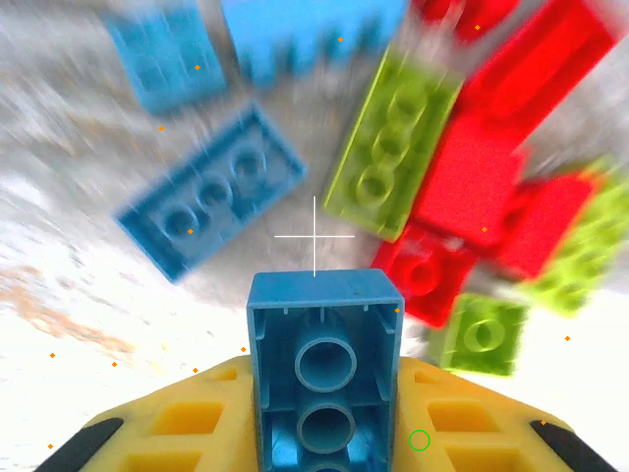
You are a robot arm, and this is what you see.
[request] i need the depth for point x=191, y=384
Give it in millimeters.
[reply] 76 millimetres
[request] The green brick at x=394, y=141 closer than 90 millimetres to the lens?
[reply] no
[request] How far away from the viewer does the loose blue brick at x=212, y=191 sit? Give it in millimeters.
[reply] 139 millimetres
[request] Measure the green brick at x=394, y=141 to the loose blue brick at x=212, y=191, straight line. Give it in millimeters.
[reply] 70 millimetres
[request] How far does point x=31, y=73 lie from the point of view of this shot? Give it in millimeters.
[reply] 147 millimetres
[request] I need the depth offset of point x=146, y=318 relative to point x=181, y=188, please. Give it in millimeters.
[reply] 21 millimetres
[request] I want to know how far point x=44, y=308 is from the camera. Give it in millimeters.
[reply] 154 millimetres
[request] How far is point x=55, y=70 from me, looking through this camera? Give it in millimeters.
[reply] 148 millimetres
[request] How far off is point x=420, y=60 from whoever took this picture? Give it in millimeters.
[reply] 165 millimetres
